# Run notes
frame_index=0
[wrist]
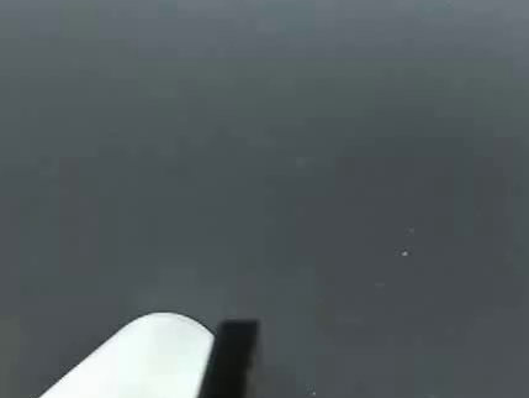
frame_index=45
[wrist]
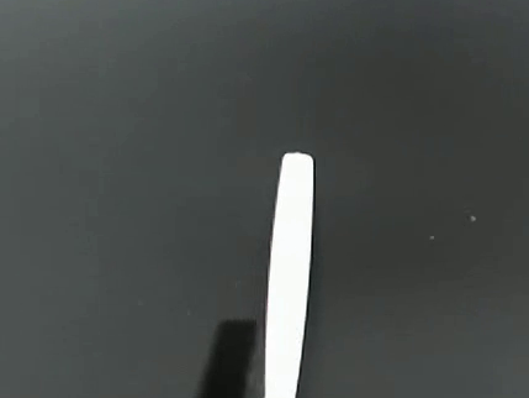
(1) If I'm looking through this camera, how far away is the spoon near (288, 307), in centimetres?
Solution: 32.5
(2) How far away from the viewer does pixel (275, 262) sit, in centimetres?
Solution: 32.1
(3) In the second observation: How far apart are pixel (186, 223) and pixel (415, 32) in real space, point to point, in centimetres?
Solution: 10.3
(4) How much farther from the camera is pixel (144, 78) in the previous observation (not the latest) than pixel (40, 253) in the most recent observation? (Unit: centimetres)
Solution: 14.0
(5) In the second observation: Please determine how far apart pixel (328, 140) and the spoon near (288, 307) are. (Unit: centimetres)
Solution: 6.3
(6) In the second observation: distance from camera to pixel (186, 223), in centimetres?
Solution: 32.2
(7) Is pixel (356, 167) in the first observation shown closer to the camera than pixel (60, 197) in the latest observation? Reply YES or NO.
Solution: NO
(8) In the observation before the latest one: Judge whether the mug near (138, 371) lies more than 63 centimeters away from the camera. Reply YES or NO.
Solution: NO
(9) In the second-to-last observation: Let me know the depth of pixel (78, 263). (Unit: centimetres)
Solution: 50.7
